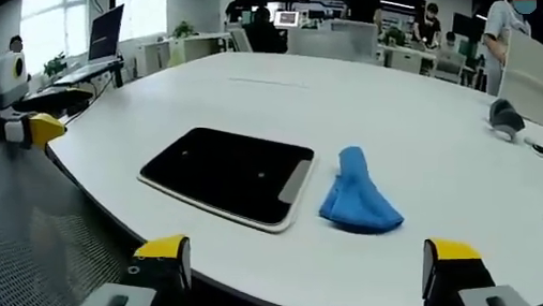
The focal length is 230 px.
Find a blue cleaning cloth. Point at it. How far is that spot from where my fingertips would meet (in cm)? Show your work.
Where the fingertips would meet: pixel (314, 230), depth ≈ 12.8 cm
Blue cleaning cloth: pixel (355, 205), depth ≈ 22.1 cm
Forward = object depth − fingertip depth = 22.1 − 12.8 = 9.3 cm
Right of the fingertips ≈ 5.0 cm
Down from the fingertips ≈ 1.4 cm
Straight-line distance = √(forward² + right² + down²) = √(9.3² + 5.0² + 1.4²) = 10.7 cm
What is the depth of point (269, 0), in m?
2.67
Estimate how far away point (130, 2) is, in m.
3.46
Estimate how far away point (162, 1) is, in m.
4.28
